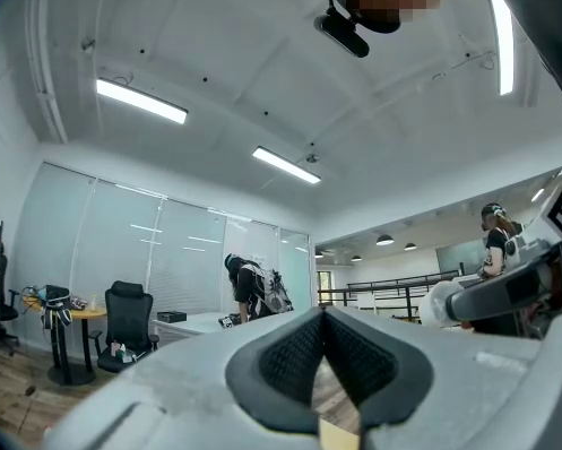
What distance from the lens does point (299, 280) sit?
11.381 ft

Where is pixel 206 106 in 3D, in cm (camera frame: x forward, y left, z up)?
(211.2, 112.7, 164.6)

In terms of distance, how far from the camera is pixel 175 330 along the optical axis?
1363 millimetres

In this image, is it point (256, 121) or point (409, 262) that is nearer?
point (256, 121)

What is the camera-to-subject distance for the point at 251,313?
149.6cm

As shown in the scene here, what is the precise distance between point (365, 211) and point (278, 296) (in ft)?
8.140

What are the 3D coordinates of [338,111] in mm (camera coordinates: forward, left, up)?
(2308, -859, 1843)

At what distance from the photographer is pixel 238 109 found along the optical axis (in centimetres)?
227.4

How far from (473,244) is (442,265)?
1.369 meters

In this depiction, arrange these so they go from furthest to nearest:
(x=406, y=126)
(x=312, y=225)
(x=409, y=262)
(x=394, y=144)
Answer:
1. (x=409, y=262)
2. (x=312, y=225)
3. (x=394, y=144)
4. (x=406, y=126)

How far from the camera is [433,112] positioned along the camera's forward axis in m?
1.857

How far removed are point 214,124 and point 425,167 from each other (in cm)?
373.4

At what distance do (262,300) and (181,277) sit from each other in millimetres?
1530

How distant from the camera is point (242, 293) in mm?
1508

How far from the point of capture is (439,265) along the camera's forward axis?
4.468 meters

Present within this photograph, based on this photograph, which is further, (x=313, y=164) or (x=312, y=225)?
(x=312, y=225)

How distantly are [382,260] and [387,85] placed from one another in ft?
18.030

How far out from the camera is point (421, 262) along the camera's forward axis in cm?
481.8

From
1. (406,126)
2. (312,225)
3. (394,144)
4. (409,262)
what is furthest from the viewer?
(409,262)

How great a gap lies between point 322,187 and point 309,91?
2382 millimetres

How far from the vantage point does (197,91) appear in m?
1.930

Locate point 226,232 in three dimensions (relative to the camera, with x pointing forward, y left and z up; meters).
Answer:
(2.900, 0.918, -0.125)
